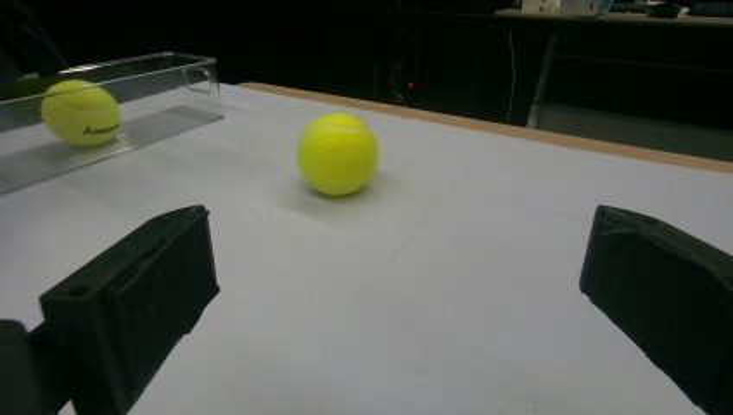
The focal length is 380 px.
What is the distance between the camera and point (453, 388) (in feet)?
0.55

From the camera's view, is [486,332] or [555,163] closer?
[486,332]

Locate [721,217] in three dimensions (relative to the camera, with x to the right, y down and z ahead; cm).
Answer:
(28.2, 0.8, 29.6)

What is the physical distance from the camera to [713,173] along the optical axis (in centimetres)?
36.1

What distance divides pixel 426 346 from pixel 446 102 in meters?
1.71

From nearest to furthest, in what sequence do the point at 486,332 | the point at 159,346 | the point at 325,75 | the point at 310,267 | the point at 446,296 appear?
the point at 159,346 < the point at 486,332 < the point at 446,296 < the point at 310,267 < the point at 325,75

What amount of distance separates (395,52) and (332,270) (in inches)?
72.00

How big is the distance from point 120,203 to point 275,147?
0.510ft

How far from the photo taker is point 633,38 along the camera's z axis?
1.29 meters

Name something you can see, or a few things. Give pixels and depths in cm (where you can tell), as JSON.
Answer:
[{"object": "yellow tennis ball", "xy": [337, 153], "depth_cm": 27.7}, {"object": "long clear plastic tray", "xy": [156, 70]}]

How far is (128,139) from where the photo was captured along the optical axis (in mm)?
390

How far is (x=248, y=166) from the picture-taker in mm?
362

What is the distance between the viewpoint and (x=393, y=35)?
183.6 cm

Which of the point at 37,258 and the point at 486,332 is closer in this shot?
the point at 486,332

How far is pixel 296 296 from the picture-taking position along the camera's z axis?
8.54 inches

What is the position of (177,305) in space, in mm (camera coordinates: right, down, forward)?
(-36, 18, 71)

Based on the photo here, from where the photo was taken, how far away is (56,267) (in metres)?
0.24

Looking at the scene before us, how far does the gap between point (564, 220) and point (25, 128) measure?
1.478ft
